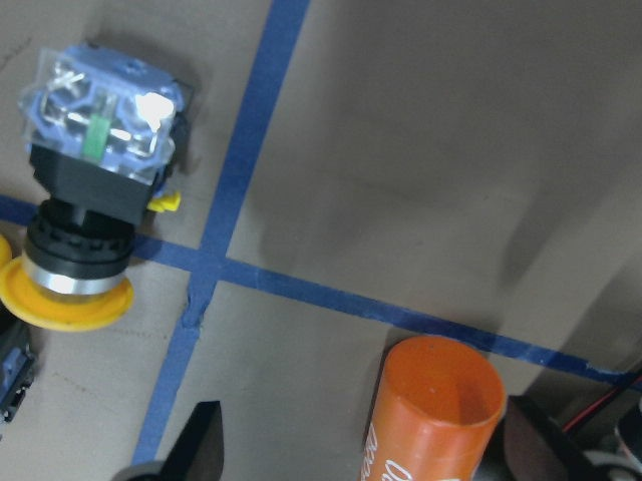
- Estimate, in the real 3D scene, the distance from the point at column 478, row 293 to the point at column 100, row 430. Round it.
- 18 cm.
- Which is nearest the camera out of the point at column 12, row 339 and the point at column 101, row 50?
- The point at column 101, row 50.
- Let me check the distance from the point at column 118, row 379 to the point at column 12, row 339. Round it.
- 5 cm.
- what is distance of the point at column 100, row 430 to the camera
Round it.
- 21 cm.
